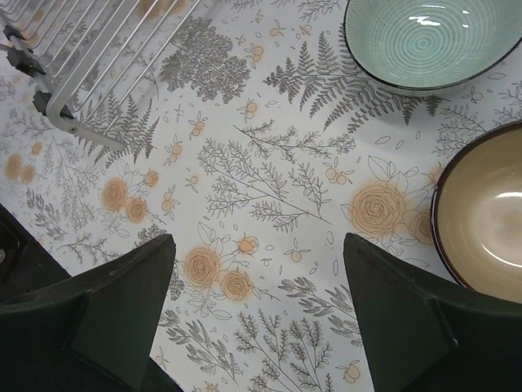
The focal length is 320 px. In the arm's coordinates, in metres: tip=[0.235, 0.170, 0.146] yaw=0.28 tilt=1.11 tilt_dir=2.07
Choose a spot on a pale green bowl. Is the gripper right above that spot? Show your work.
Pale green bowl: at (432, 37)
Where the gripper would land: (323, 250)
Gap right in the image: about 0.095 m
Gap up in the image: about 0.159 m
Image right, in the arm's axes = (cos(yaw), sin(yaw)) = (cos(0.28), sin(0.28)) = (0.961, 0.276)
Image up, in the arm's axes = (-sin(yaw), cos(yaw)) = (-0.276, 0.961)
Move = gap right * image right + gap up * image up = 0.095 * (0.961, 0.276) + 0.159 * (-0.276, 0.961) = (0.047, 0.179) m
New position = tip + move = (0.235, 0.170) + (0.047, 0.179) = (0.282, 0.349) m
Length of the move = sqrt(0.047^2 + 0.179^2) = 0.185 m
Lined up (within 0.02 m)? 0.185 >= 0.02, so no
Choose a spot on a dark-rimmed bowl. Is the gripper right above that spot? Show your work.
Dark-rimmed bowl: at (481, 211)
Where the gripper would land: (323, 250)
Gap right in the image: about 0.113 m
Gap up in the image: about 0.025 m
Image right, in the arm's axes = (cos(yaw), sin(yaw)) = (cos(0.28), sin(0.28)) = (0.961, 0.276)
Image up, in the arm's axes = (-sin(yaw), cos(yaw)) = (-0.276, 0.961)
Move = gap right * image right + gap up * image up = 0.113 * (0.961, 0.276) + 0.025 * (-0.276, 0.961) = (0.102, 0.055) m
New position = tip + move = (0.235, 0.170) + (0.102, 0.055) = (0.337, 0.225) m
Length of the move = sqrt(0.102^2 + 0.055^2) = 0.116 m
Lined up (within 0.02 m)? 0.116 >= 0.02, so no
